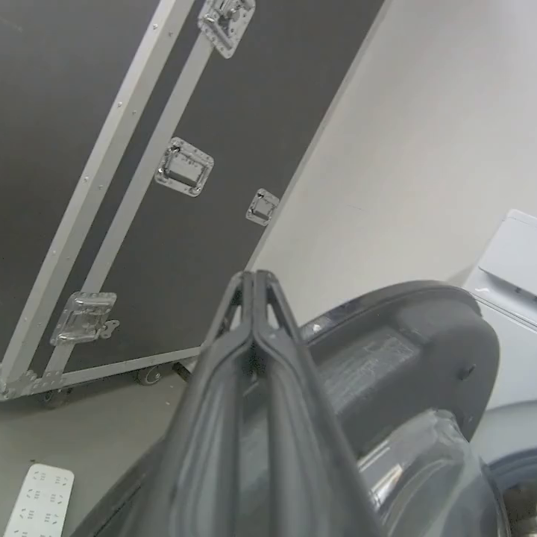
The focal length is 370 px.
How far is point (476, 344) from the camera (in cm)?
25.4
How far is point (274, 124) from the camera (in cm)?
103.1
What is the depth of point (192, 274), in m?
1.06
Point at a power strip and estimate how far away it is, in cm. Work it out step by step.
Pixel: (40, 511)
Opposite edges: (17, 499), (66, 510)
Size in pixels = sqrt((66 - 17)^2 + (510 - 499)^2) = 50 px
True size ≈ 9.9 cm
Depth = focal length * true size / size in pixels = 370 * 9.9 / 50 = 73.3 cm
